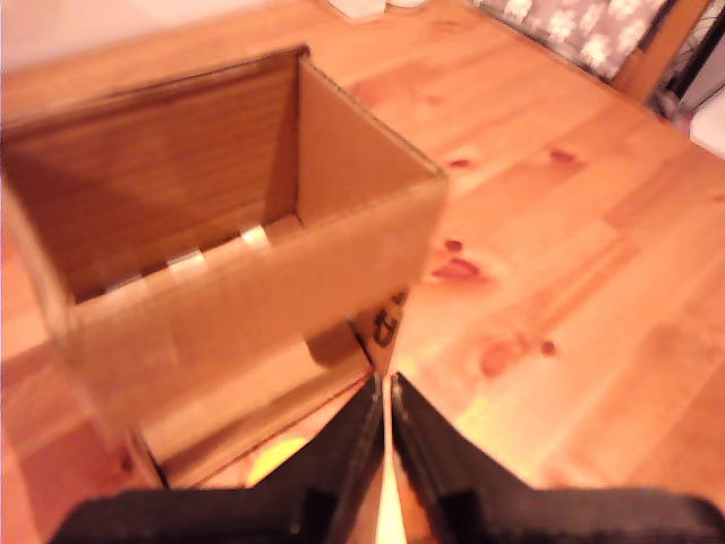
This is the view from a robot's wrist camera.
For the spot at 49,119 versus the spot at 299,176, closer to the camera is the spot at 49,119.
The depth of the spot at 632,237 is 18 in.
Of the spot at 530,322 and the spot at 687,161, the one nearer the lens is the spot at 530,322.
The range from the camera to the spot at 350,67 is 22 in.
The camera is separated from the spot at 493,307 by 15 in.
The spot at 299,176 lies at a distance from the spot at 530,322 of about 8 in.
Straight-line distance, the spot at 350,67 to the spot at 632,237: 13 in.
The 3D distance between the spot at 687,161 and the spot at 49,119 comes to 22 in.
